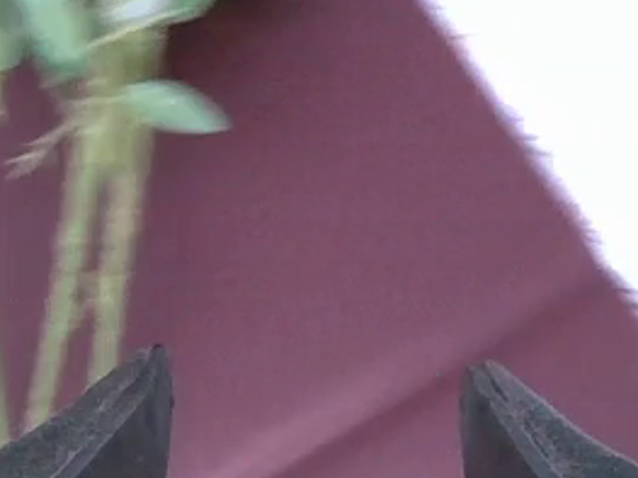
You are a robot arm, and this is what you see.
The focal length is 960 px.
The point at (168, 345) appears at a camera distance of 14.2 inches.
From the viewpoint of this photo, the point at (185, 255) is 14.1 inches away.
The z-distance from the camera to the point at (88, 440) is 4.2 inches.
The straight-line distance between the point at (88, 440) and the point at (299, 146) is 9.9 inches.
